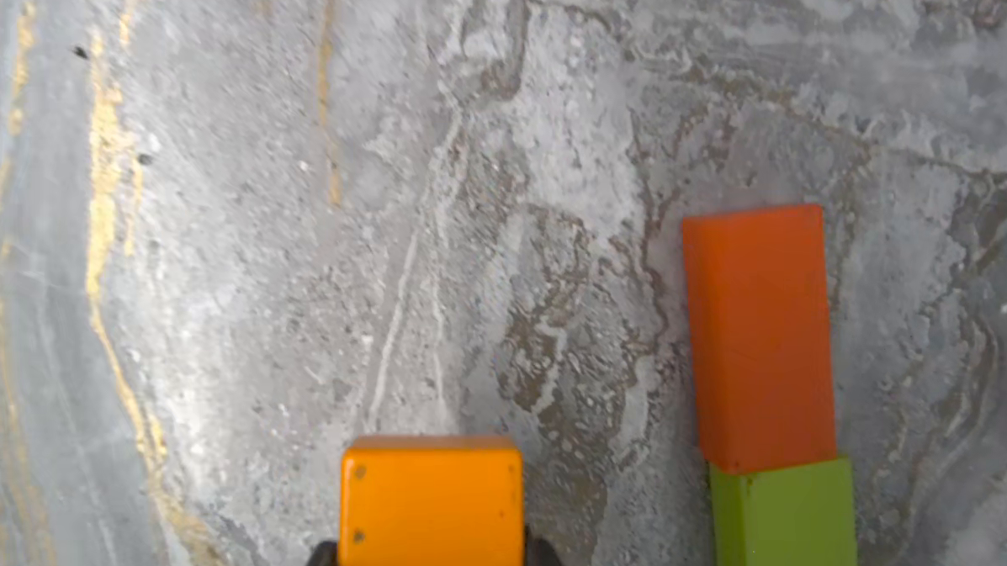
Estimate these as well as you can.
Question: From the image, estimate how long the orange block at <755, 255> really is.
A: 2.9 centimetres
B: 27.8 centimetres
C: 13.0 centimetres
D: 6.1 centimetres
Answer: D

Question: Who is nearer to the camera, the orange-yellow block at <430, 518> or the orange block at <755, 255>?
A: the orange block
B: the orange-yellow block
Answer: B

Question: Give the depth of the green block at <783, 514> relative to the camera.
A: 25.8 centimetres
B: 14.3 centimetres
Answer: B

